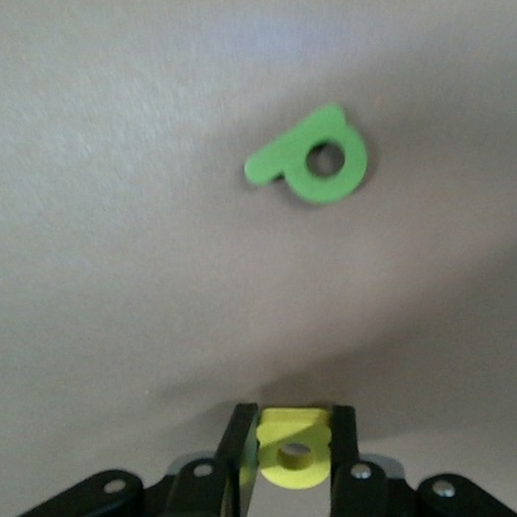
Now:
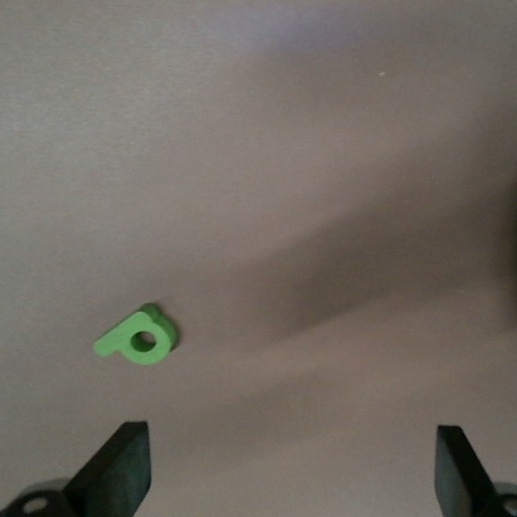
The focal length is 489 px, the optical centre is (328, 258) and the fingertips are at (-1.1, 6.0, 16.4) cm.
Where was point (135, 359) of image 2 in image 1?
[307, 193]
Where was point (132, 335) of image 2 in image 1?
[309, 147]
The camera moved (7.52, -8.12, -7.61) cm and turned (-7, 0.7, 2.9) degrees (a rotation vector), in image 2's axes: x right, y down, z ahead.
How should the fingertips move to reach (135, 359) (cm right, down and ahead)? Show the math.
Match in image 1: (307, 193)
Lens distortion: small
Without the rotation = (307, 193) rotated by (7, -0.7, -2.9) degrees = (296, 132)
Parallax in y = 132 - 359 = -227 px
Pixels from centre = 132 - 258 = -126 px
Depth = (focal length * move down - pixels from centre * move ahead) / parallax = (489 * (-8.12) - (-126) * (-7.61)) / (-227) = (-3970.68 - 958.86) / (-227) = -4929.54 / (-227) = 21.7 cm
Right of the camera = (x - centre x) * depth / focal length = (135 - 328) * 21.7 / 489 = -8.6 cm
Down from the camera = (y - centre y) * depth / focal length = (359 - 258) * 21.7 / 489 = 4.5 cm
Offset = (right, down, depth) - fingertips = (-8.6, 4.5, 21.7) - (-1.1, 6.0, 16.4) = (-7.5, -1.5, 5.3) cm
Is that point where the fingertips would close? no
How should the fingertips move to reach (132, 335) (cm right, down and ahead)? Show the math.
Match in image 1: (309, 147)
Lens distortion: small
Without the rotation = (309, 147) rotated by (7, -0.7, -2.9) degrees = (295, 83)
Parallax in y = 83 - 335 = -252 px
Pixels from centre = 83 - 258 = -175 px
Depth = (focal length * move down - pixels from centre * move ahead) / parallax = (489 * (-8.12) - (-175) * (-7.61)) / (-252) = (-3970.68 - 1331.75) / (-252) = -5302.43 / (-252) = 21.0 cm
Right of the camera = (x - centre x) * depth / focal length = (132 - 328) * 21.0 / 489 = -8.4 cm
Down from the camera = (y - centre y) * depth / focal length = (335 - 258) * 21.0 / 489 = 3.3 cm
Offset = (right, down, depth) - fingertips = (-8.4, 3.3, 21.0) - (-1.1, 6.0, 16.4) = (-7.3, -2.7, 4.6) cm
Is that point where the fingertips would close? no
